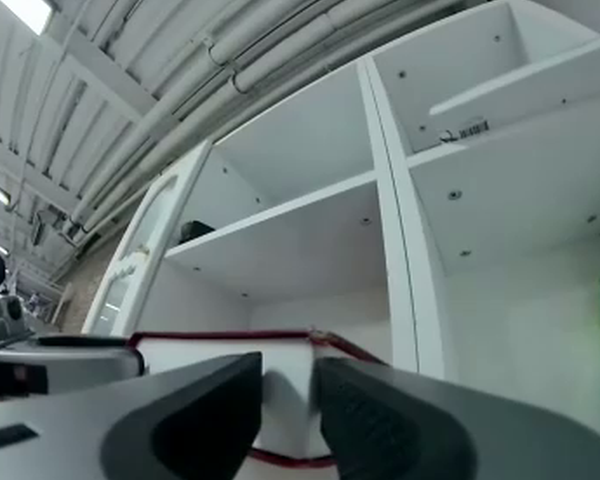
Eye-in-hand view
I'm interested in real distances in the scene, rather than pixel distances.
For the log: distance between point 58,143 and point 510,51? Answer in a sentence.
Point 510,51 lies at a distance from point 58,143 of about 3.075 metres.
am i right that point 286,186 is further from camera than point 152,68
no
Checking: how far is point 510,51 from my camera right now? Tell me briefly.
The camera sees point 510,51 at a depth of 0.324 metres.
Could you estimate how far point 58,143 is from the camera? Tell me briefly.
The depth of point 58,143 is 1.834 metres.
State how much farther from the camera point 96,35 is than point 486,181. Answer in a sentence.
Seen from the camera, point 96,35 lies further off than point 486,181 by about 0.873 metres.
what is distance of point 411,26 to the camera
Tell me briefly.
The range from the camera to point 411,26 is 0.792 metres.
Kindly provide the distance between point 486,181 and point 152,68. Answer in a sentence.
The vector from point 486,181 to point 152,68 has a length of 1.860 metres.
